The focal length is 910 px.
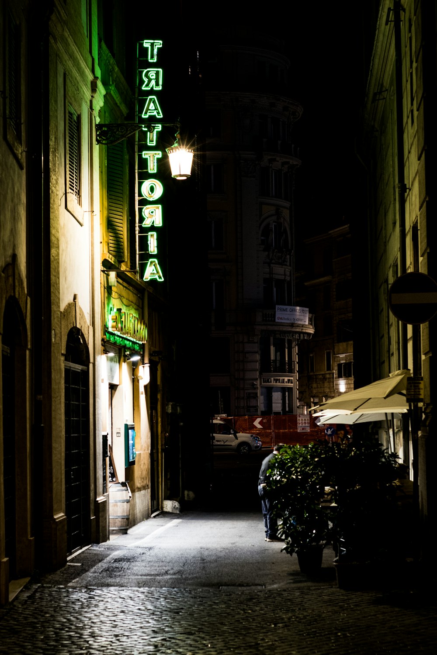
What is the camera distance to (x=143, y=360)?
21.5m

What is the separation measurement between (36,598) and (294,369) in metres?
58.9

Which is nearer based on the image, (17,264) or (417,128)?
(17,264)

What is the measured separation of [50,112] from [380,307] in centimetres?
1481

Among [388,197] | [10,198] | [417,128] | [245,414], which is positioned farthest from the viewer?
[245,414]

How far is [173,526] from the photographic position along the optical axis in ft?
66.5

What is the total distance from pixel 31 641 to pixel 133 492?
37.8 feet

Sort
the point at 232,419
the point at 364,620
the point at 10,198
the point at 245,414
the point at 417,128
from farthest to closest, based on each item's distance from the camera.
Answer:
1. the point at 245,414
2. the point at 232,419
3. the point at 417,128
4. the point at 10,198
5. the point at 364,620

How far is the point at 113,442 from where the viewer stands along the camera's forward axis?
1908 cm

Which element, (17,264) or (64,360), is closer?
(17,264)

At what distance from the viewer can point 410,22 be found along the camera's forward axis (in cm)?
1584

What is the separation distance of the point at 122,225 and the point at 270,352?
49525 mm

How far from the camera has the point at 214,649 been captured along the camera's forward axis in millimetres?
8203

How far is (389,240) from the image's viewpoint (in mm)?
21688

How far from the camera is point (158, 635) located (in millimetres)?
8789

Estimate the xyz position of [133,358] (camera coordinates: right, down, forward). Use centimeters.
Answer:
(-189, 68, 2011)

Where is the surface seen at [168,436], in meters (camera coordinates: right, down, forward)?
(-1.42, 3.07, 25.45)

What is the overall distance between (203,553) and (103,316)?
479 cm

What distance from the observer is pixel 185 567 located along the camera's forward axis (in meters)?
13.8

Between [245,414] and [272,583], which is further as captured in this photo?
[245,414]

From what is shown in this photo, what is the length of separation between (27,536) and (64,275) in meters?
4.12

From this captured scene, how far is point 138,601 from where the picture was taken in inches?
424

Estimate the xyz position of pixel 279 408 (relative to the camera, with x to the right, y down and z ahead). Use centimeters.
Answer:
(457, 604, 6788)
